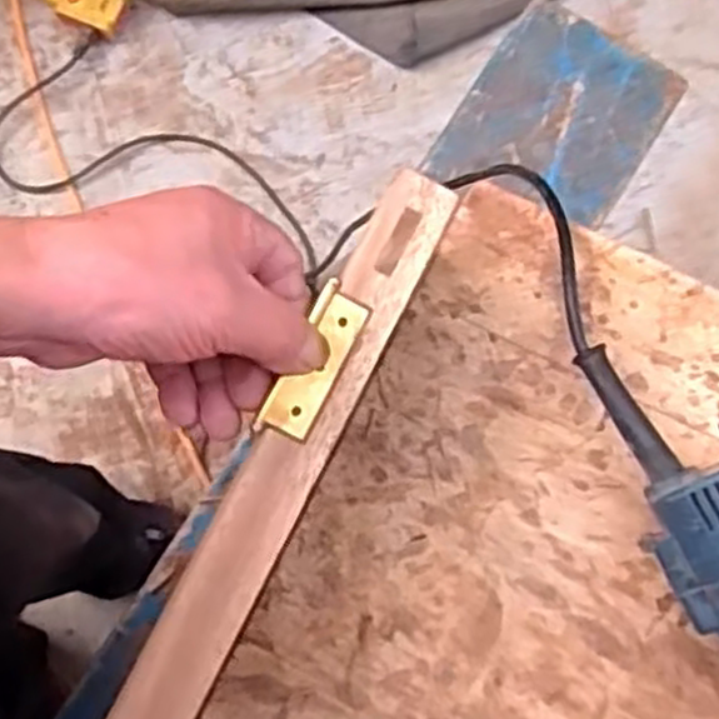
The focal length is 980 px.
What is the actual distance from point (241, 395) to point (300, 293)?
1.91 inches

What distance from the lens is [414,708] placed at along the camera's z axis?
1.576 feet

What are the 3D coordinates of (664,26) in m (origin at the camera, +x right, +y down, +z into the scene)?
(0.410, -0.448, 1.287)

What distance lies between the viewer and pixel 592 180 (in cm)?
75.7

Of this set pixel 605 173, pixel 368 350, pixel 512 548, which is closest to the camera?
pixel 368 350

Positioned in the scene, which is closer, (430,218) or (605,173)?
(430,218)

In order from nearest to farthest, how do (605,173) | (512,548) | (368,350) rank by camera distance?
(368,350), (512,548), (605,173)

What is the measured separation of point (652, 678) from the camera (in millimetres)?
483

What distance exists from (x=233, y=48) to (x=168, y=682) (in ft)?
3.473

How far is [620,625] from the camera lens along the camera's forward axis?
0.485 meters

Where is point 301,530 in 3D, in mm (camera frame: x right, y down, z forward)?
(-29, 84, 493)

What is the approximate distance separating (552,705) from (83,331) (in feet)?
0.958

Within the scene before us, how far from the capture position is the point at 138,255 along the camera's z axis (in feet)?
1.114

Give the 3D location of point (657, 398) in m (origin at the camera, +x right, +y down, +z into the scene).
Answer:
(0.150, 0.019, 0.500)

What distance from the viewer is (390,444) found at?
1.636ft

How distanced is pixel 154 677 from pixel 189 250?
16.5 cm

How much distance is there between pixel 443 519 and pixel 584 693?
4.07 inches

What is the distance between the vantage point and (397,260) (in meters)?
0.404

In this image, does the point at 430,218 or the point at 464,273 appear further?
the point at 464,273

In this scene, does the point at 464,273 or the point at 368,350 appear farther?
the point at 464,273

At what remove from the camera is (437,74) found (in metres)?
1.273

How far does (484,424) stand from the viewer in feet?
1.642

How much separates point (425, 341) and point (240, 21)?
0.920 meters
